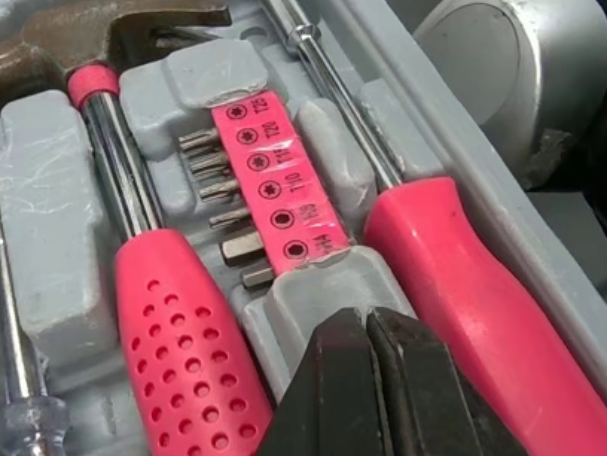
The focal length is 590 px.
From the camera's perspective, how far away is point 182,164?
13.5 centimetres

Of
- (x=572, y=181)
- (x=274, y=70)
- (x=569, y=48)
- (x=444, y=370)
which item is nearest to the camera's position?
(x=444, y=370)

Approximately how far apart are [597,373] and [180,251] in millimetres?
80

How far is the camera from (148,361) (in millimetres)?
103

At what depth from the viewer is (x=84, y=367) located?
11.0 centimetres

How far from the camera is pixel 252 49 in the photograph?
0.147m

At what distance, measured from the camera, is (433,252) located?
11.2cm

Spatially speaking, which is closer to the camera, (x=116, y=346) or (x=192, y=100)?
(x=116, y=346)

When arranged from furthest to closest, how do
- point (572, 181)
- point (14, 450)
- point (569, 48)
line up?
point (572, 181)
point (569, 48)
point (14, 450)

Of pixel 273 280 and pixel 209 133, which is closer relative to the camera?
pixel 273 280

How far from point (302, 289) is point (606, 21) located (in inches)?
7.99

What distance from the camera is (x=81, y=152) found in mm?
132

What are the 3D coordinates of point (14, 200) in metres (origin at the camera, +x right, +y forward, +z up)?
(-0.060, 0.124, 0.006)

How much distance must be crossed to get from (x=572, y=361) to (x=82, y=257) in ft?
0.308

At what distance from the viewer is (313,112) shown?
5.55 inches

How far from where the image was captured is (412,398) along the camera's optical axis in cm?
6.7

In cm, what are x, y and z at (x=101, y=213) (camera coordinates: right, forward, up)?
(-4.2, 12.4, 0.3)

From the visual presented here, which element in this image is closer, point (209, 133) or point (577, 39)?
point (209, 133)

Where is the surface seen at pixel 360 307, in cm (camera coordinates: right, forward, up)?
(1.1, 10.8, -1.5)

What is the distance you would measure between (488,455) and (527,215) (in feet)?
0.224

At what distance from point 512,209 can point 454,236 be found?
0.017 metres

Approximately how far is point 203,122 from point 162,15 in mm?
35

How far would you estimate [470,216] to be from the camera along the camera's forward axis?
126mm
